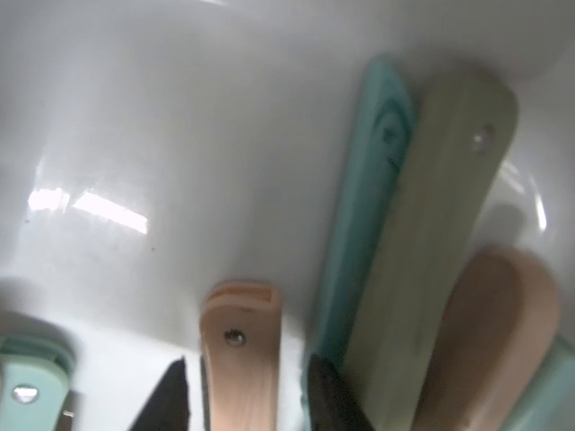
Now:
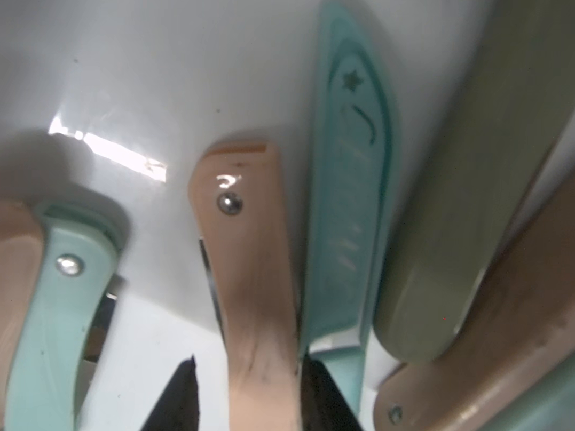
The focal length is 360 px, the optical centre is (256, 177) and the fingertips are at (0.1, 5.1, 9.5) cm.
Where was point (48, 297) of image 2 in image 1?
[8, 424]
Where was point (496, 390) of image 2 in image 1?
out of view
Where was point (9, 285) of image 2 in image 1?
out of view
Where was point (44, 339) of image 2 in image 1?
out of view
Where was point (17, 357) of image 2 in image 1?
out of view
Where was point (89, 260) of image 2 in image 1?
[43, 387]
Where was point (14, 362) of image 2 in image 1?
out of view
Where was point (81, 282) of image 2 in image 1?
[38, 407]
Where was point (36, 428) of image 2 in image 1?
out of view
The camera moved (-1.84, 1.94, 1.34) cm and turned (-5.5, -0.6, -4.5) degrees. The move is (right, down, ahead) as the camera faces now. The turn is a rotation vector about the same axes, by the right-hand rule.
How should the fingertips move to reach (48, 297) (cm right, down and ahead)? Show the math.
Same point in image 1: (8, 424)
Lens distortion: small, but non-square pixels can throw off triangulation
Depth: about 8.8 cm
Right of the camera: about -5.1 cm
Down from the camera: about 2.7 cm
From the fingertips = (right, down, depth) - fingertips = (-5.1, 2.7, 8.8) - (0.1, 5.1, 9.5) = (-5.2, -2.4, -0.7) cm
Between the fingers? no
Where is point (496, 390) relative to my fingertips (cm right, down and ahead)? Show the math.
Same point in image 1: out of view, so can't triangulate
Depth: about 8.4 cm
Right of the camera: about 5.6 cm
Down from the camera: about 4.7 cm
From the fingertips = (right, down, depth) - fingertips = (5.6, 4.7, 8.4) - (0.1, 5.1, 9.5) = (5.5, -0.4, -1.1) cm
Between the fingers? no
